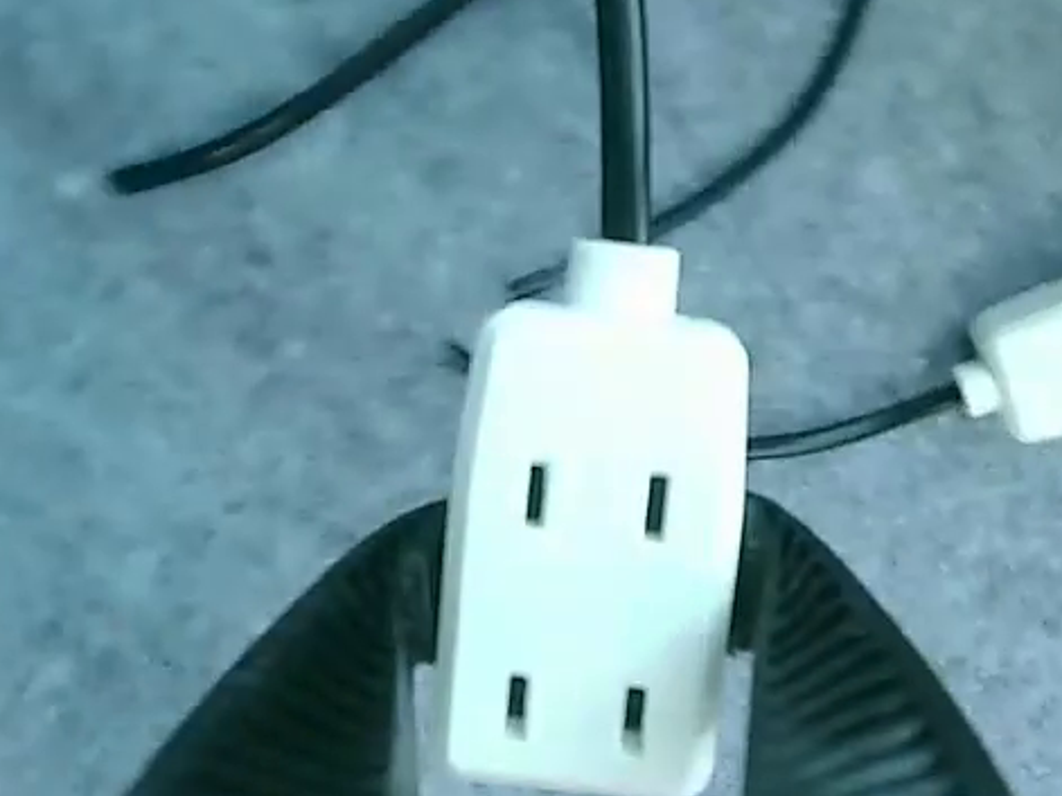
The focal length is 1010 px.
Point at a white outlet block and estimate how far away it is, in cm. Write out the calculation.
Location: (596, 483)
Edge pixels: (561, 791), (628, 245)
Size in the image = √((628 − 561)² + (791 − 245)²) = 550 px
Actual size ≈ 6.2 cm
Distance from the camera = focal length × actual size / size in the image = 1010 × 6.2 / 550 = 11.4 cm
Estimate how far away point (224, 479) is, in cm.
21.8
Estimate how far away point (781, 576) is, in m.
0.115
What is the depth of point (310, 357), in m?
0.215
